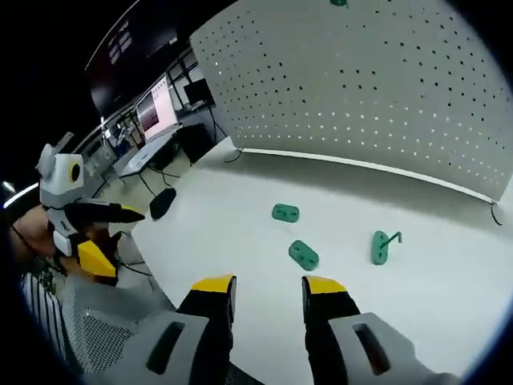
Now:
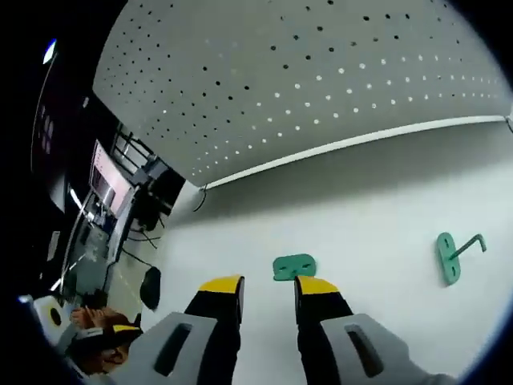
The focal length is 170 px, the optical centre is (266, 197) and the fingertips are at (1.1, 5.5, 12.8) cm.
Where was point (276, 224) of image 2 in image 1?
[285, 188]
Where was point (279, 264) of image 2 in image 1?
[277, 208]
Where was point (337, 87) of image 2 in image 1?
[368, 126]
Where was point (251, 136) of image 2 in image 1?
[292, 130]
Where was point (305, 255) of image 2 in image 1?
[295, 207]
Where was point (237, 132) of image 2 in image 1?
[285, 124]
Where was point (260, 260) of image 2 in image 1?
[264, 204]
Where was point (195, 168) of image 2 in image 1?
[242, 132]
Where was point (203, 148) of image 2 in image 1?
[256, 123]
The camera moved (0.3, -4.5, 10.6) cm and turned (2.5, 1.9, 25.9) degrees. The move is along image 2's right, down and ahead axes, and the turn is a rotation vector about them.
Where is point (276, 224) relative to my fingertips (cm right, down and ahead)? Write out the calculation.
Match in image 1: (285, 188)
Lens distortion: small
Corrected for the turn = (285, 188) rotated by (-2.5, -1.9, -25.9) degrees = (275, 189)
Disparity in y = 189 − 224 = -35 px
Pixels from centre = 189 − 197 = -8 px
Depth = (focal length × move down − pixels from centre × move ahead) ÷ disparity = (170 × (-4.5) − (-8) × 10.6) ÷ (-35) = (-765 − (-84.8)) ÷ (-35) = -680.2 ÷ (-35) = 19.4 cm
Right of the camera = (x − centre x) × depth ÷ focal length = (276 − 266) × 19.4 ÷ 170 = 1.1 cm
Down from the camera = (y − centre y) × depth ÷ focal length = (224 − 197) × 19.4 ÷ 170 = 3.1 cm
Offset = (right, down, depth) − fingertips = (1.1, 3.1, 19.4) − (1.1, 5.5, 12.8) = (0.0, -2.4, 6.6) cm
Would closing now pinch that exact spot? no
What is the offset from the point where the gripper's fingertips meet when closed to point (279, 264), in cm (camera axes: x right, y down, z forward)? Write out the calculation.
Match in image 1: (277, 208)
Lens distortion: too large to triangulate
Depth by eye ≈ 15.8 cm
Right of the camera ≈ 1.2 cm
Down from the camera ≈ 6.6 cm
Offset = (right, down, depth) − fingertips = (1.2, 6.6, 15.8) − (1.1, 5.5, 12.8) = (0.1, 1.1, 3.0) cm
Would closing now pinch that exact spot? no
